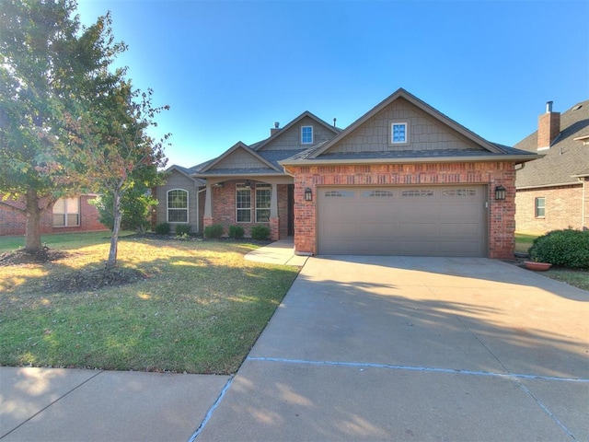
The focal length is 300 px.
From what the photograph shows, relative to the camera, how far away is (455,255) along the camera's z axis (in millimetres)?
9586

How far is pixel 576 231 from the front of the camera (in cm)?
820

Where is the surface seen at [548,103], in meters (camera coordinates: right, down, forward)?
(16.62, -7.66, 19.92)

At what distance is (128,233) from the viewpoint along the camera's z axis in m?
16.8

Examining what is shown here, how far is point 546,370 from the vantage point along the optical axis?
10.0ft

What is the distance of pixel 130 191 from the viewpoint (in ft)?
44.1

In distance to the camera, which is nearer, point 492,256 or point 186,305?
point 186,305

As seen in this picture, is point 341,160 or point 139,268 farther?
point 341,160

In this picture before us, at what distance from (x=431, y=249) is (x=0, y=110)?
1201 centimetres

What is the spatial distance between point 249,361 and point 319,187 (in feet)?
24.4

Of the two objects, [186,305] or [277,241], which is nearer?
[186,305]

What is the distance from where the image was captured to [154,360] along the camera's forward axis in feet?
10.3

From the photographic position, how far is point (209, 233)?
14.5m

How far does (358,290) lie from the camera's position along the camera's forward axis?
593 centimetres

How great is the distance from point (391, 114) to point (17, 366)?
10.5 meters

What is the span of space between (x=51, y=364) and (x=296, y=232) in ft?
24.8

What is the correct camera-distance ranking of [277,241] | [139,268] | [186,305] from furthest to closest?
[277,241], [139,268], [186,305]

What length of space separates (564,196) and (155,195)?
868 inches

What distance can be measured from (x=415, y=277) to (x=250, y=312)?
13.6 ft

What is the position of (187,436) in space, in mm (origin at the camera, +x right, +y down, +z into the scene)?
(-757, 1518, 2154)

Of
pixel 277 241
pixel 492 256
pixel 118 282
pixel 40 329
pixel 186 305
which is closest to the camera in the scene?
pixel 40 329

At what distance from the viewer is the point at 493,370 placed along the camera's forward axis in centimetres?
305

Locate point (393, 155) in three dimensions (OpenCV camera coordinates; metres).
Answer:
(3.16, -2.10, 9.74)
